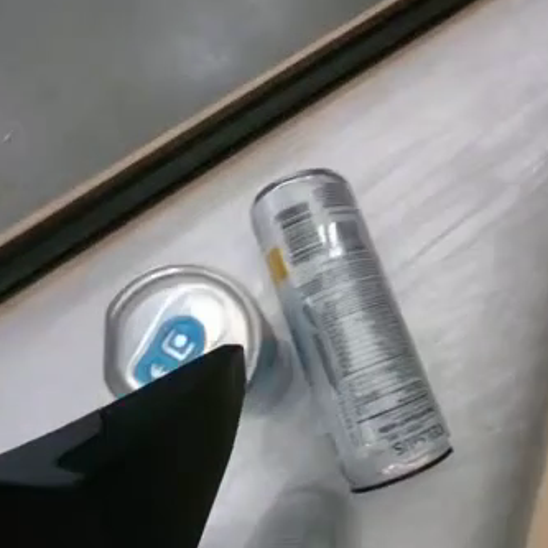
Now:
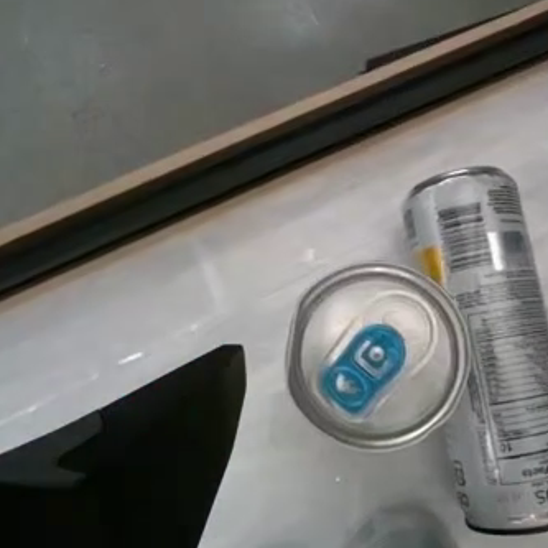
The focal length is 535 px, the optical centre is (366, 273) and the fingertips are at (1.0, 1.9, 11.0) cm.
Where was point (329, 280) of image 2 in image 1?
[134, 287]
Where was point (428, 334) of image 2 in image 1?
[225, 316]
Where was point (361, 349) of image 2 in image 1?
[167, 339]
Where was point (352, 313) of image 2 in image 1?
[158, 311]
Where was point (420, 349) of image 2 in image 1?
[219, 330]
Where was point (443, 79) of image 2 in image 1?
[280, 97]
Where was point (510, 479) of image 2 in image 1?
[370, 438]
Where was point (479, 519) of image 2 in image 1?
[358, 481]
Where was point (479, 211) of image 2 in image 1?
[308, 208]
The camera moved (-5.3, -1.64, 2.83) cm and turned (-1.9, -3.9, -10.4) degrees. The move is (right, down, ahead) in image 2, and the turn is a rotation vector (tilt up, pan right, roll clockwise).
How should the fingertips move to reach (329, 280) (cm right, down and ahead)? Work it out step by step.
Match in image 1: (134, 287)
Lens distortion: small
With the camera's turn undone = (134, 287) rotated by (1.9, 3.9, 10.4) degrees = (179, 231)
Disparity in x = 179 - 329 = -150 px
Pixels from centre = 179 - 366 = -187 px
Depth = (focal length · move right - pixels from centre · move ahead) / disparity = (535 · (-5.3) - (-187) · 2.83) / (-150) = (-2835.5 - (-529.21)) / (-150) = -2306.29 / (-150) = 15.4 cm
Right of the camera = (x - centre x) · depth / focal length = (329 - 366) · 15.4 / 535 = -1.1 cm
Down from the camera = (y - centre y) · depth / focal length = (280 - 273) · 15.4 / 535 = 0.2 cm
Offset = (right, down, depth) - fingertips = (-1.1, 0.2, 15.4) - (1.0, 1.9, 11.0) = (-2.1, -1.7, 4.4) cm
Between the fingers? no
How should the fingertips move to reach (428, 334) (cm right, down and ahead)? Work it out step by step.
Match in image 1: (225, 316)
Lens distortion: small
With the camera's turn undone = (225, 316) rotated by (1.9, 3.9, 10.4) degrees = (260, 275)
Disparity in x = 260 - 428 = -168 px
Pixels from centre = 260 - 366 = -106 px
Depth = (focal length · move right - pixels from centre · move ahead) / disparity = (535 · (-5.3) - (-106) · 2.83) / (-168) = (-2835.5 - (-299.98)) / (-168) = -2535.52 / (-168) = 15.1 cm
Right of the camera = (x - centre x) · depth / focal length = (428 - 366) · 15.1 / 535 = 1.7 cm
Down from the camera = (y - centre y) · depth / focal length = (334 - 273) · 15.1 / 535 = 1.7 cm
Offset = (right, down, depth) - fingertips = (1.7, 1.7, 15.1) - (1.0, 1.9, 11.0) = (0.7, -0.2, 4.1) cm
Between the fingers? no
